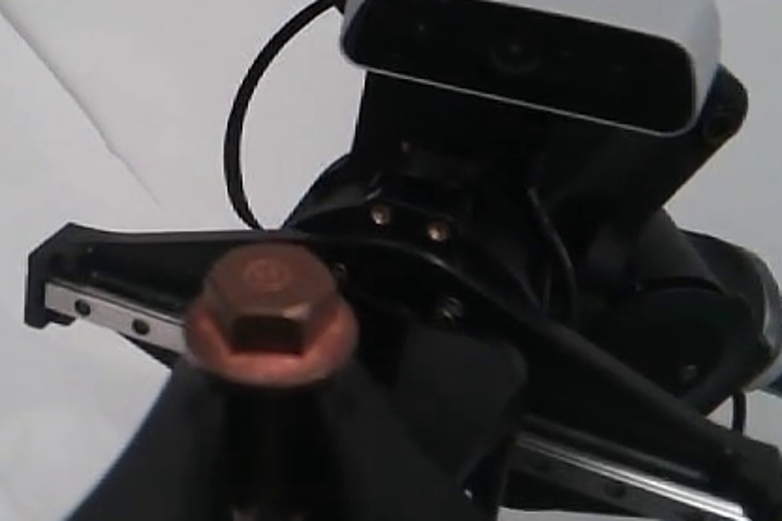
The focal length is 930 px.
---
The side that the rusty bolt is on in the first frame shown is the left.
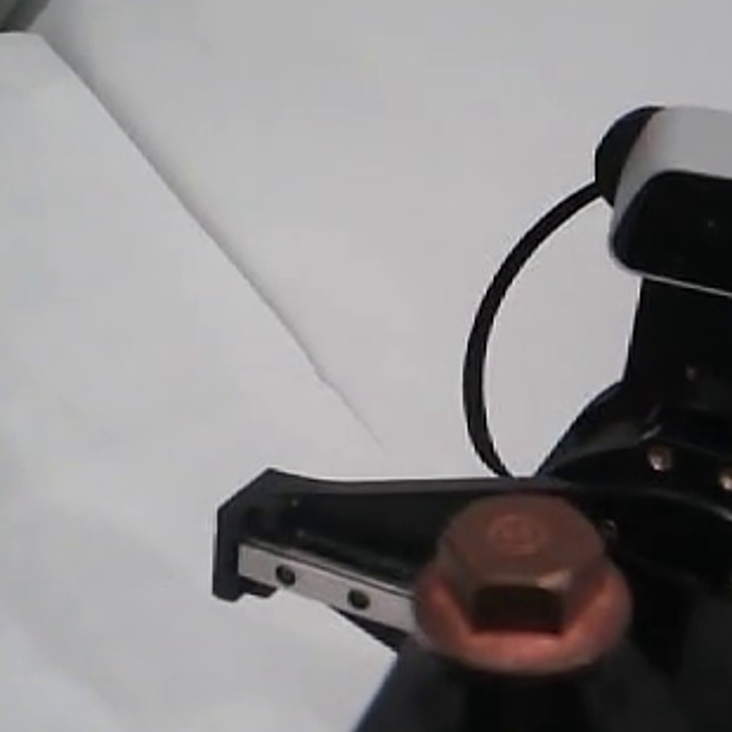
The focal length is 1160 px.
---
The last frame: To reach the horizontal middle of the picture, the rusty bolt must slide left.
